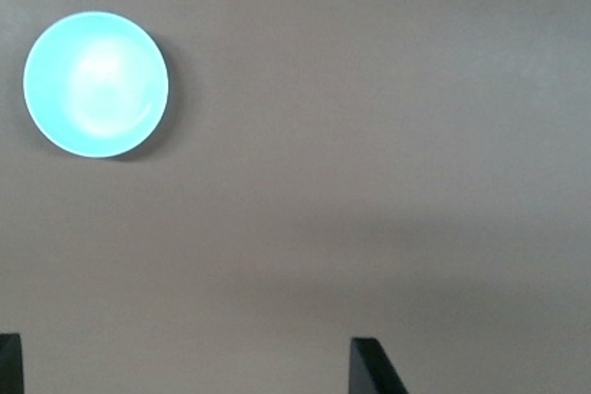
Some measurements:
To point right at the blue bowl near (95,76), the image-frame shift for the gripper is up.
Depth-wise, along the approach, the blue bowl near (95,76) lies in front of the fingers by 34.8 centimeters.
The side of the gripper that the blue bowl near (95,76) is on is the left.
